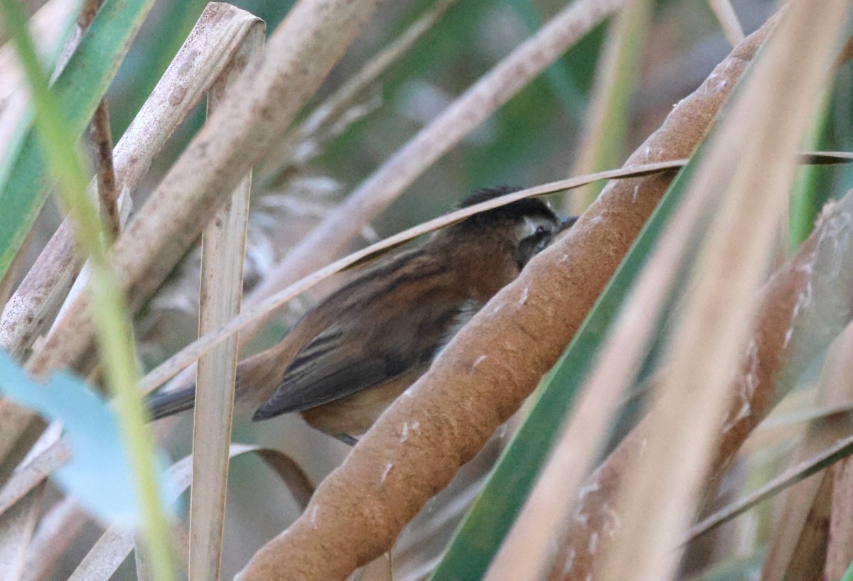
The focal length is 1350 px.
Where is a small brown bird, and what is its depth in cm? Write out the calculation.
Location: (387, 320)
Edge pixels: (152, 415), (551, 212)
Apparent size = sqrt((551 - 152)**2 + (415 - 212)**2) = 448 px
True size ~ 11.2 cm
Distance = focal length * true size / apparent size = 1350 * 11.2 / 448 = 33.7 cm
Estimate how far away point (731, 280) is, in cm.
16.8
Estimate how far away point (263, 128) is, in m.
0.179
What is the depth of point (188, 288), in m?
0.291
